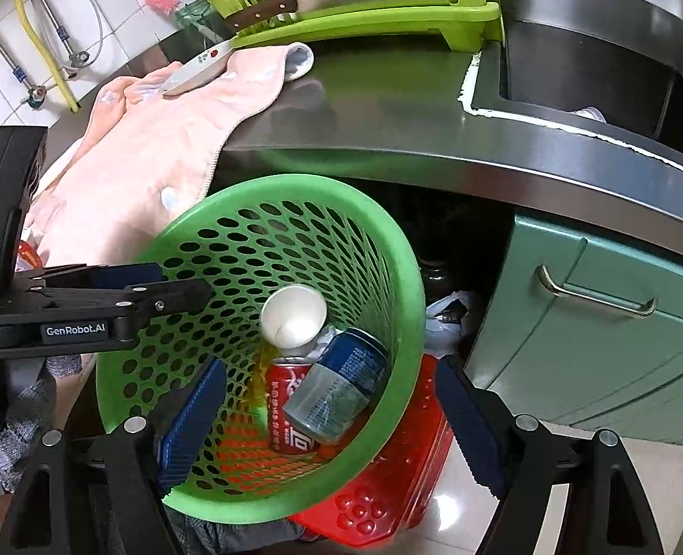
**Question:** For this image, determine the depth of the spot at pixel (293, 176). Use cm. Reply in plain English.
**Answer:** Somewhere near 26.5 cm.

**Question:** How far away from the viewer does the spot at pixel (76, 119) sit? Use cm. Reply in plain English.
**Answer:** Depth: 48.2 cm.

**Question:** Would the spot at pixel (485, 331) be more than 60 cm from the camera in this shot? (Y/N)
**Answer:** N

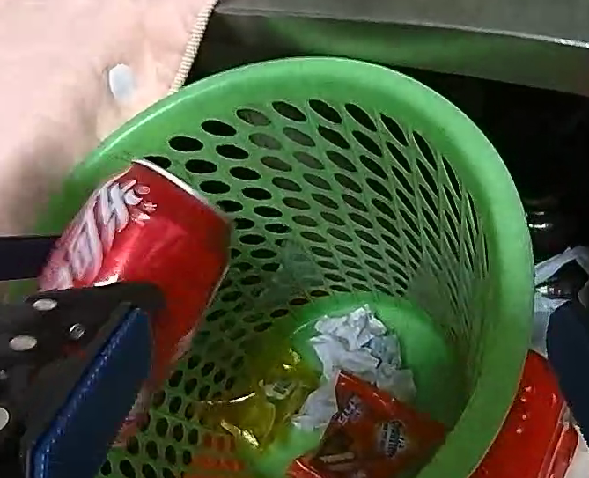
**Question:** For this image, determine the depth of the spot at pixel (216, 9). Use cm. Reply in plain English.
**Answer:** Somewhere near 31.2 cm.

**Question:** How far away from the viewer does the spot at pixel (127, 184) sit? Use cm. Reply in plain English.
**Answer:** Depth: 20.3 cm.

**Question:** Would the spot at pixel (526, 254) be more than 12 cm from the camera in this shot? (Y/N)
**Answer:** Y

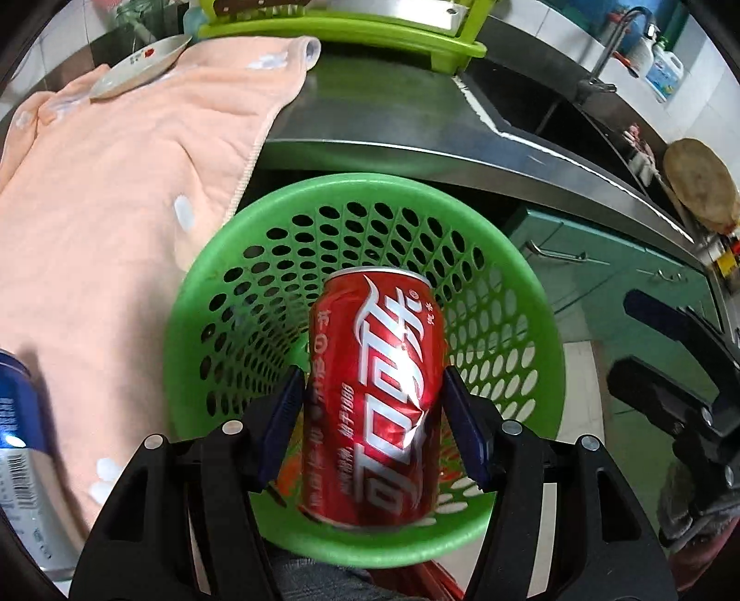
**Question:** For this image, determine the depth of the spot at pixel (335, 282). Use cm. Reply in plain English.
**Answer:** Somewhere near 12.0 cm.

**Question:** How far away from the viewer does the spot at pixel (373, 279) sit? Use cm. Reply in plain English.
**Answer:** Depth: 11.4 cm.

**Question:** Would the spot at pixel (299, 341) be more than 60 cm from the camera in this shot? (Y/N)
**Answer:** N

